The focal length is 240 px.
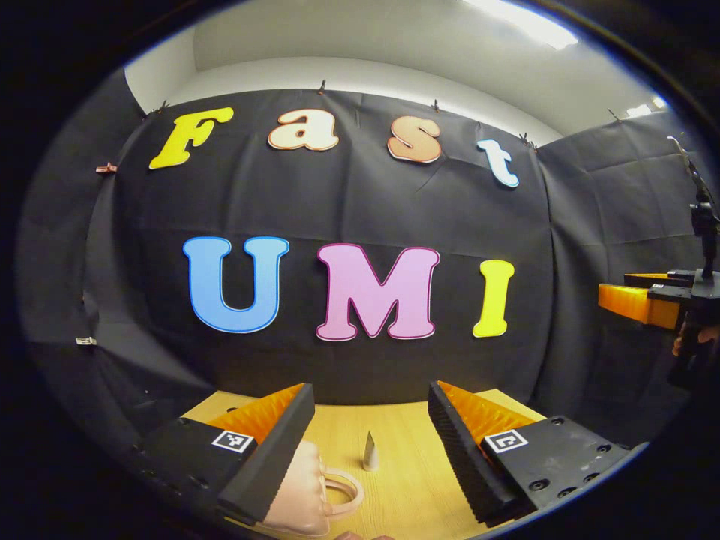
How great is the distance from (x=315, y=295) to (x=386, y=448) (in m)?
0.531

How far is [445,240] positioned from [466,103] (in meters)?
0.935

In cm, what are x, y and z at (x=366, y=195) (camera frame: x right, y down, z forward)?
(1.8, -26.0, 70.2)

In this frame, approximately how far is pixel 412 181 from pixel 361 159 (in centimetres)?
18.4

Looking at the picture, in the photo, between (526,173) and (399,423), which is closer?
(399,423)

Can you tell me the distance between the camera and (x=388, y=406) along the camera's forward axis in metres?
0.694

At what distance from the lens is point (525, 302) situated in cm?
73.8

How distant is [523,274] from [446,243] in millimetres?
351

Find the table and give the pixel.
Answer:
(410,480)

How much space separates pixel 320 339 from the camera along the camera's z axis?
68.2cm

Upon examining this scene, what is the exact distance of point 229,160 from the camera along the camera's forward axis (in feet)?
2.150

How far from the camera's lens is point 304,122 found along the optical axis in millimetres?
703

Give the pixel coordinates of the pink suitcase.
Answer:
(301, 491)

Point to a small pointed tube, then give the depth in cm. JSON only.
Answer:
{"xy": [370, 452], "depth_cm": 35.9}

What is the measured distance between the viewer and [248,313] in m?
0.653

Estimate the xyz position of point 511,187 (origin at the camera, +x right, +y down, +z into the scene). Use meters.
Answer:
(0.596, -0.380, 0.768)

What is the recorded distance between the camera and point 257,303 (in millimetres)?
655

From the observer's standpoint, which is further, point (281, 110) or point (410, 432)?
point (281, 110)

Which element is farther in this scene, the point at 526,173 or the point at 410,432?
the point at 526,173

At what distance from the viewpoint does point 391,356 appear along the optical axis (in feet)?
2.269
